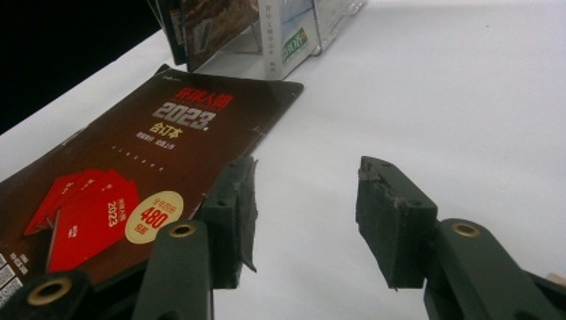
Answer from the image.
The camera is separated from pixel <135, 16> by 108.6 centimetres.
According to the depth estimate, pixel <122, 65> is 43.5 centimetres from the camera.
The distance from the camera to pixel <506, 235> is 14.3 centimetres.
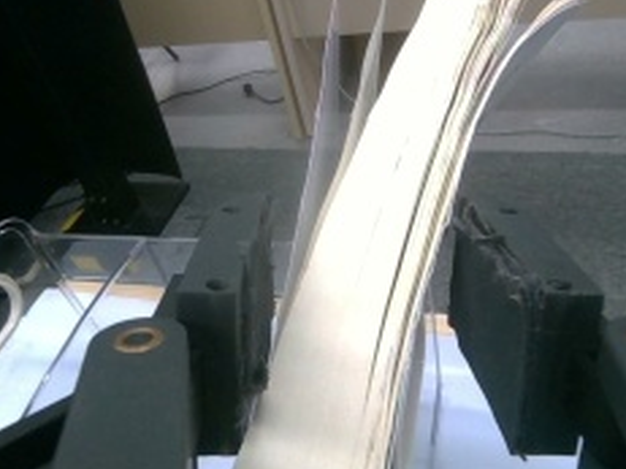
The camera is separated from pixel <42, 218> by 156.5 centimetres.
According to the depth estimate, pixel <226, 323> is 7.6 centimetres from the camera.
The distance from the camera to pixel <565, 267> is 7.9 centimetres.
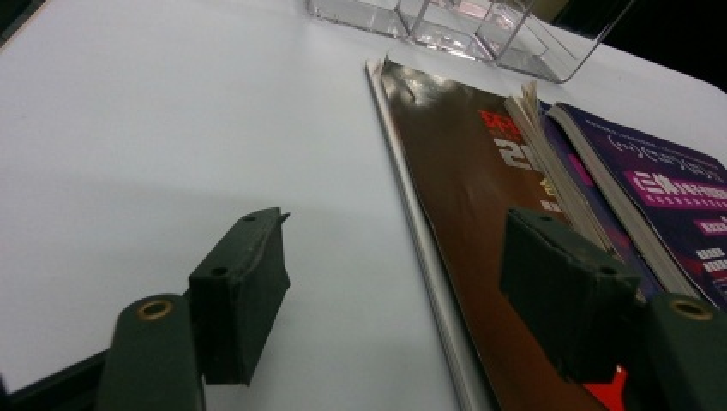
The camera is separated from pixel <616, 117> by 33.0 centimetres.
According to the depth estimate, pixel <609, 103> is 34.9 centimetres from the camera.
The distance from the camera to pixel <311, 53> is 21.7 centimetres.
